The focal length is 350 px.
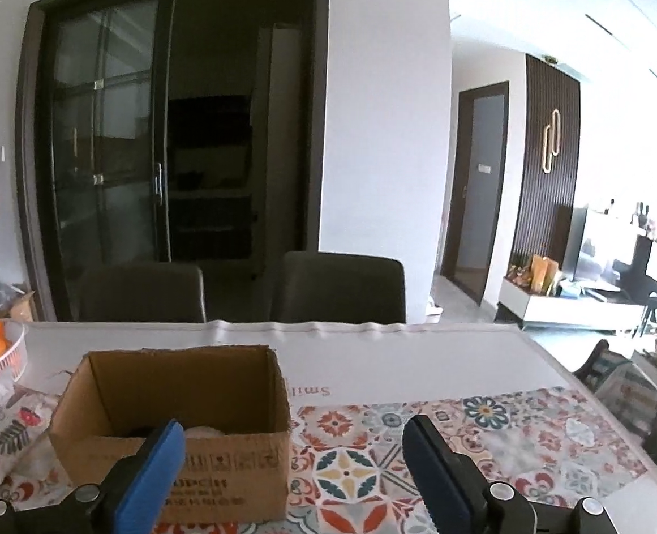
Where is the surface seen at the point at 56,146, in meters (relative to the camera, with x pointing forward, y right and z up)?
(1.328, -1.353, 0.708)

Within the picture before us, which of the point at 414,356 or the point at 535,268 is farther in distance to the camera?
the point at 535,268

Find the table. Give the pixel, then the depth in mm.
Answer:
[400,358], 682 mm

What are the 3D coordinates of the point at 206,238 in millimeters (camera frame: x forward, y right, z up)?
(1825, -659, 169)

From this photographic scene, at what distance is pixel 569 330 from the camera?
245.8 cm

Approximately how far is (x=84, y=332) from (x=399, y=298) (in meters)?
0.84

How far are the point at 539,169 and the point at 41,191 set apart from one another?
341.1 centimetres

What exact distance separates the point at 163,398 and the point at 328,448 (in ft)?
0.76

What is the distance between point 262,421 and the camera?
1.386 ft

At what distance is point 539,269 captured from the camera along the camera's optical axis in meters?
2.36

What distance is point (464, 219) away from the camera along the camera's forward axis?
3758mm

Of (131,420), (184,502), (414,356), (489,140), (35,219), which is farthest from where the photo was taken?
(489,140)

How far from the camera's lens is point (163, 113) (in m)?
1.40

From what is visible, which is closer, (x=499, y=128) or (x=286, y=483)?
(x=286, y=483)

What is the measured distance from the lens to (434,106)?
1.50 meters

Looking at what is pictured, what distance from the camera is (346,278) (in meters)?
0.98

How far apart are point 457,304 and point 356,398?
277.3 cm

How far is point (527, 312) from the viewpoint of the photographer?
7.627 ft
